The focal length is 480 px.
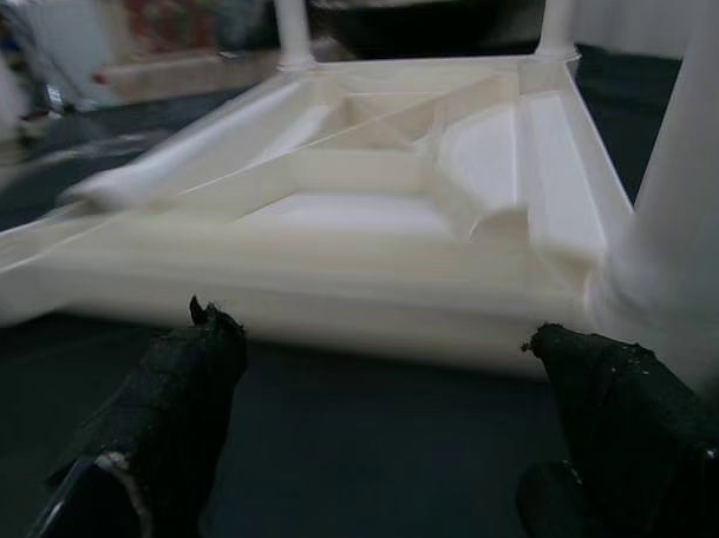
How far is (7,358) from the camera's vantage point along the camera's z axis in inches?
10.07

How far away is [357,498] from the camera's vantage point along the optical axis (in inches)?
6.70

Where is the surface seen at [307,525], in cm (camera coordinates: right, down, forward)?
(-1.8, 8.8, 16.4)

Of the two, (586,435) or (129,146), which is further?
(129,146)

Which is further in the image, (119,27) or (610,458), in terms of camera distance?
(119,27)

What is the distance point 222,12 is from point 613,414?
3.581 ft

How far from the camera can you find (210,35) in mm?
996

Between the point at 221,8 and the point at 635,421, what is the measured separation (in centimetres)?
109.7

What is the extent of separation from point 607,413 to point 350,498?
0.386 feet

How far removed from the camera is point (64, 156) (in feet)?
1.727

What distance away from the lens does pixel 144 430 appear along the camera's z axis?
2.42 inches

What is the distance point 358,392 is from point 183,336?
5.22 inches

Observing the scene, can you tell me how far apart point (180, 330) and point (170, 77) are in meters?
1.051

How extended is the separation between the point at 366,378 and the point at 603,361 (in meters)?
0.141

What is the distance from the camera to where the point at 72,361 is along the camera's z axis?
9.74 inches

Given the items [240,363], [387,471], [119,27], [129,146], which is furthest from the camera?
[119,27]

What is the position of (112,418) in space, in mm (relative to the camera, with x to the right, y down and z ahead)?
(-32, 20, 63)

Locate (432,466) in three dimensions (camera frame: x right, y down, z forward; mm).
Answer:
(27, 73, 177)

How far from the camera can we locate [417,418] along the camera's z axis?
0.195 metres

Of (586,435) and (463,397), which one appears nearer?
(586,435)

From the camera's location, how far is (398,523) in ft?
0.528

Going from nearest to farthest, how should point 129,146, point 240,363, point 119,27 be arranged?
1. point 240,363
2. point 129,146
3. point 119,27

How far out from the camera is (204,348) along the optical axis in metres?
0.082
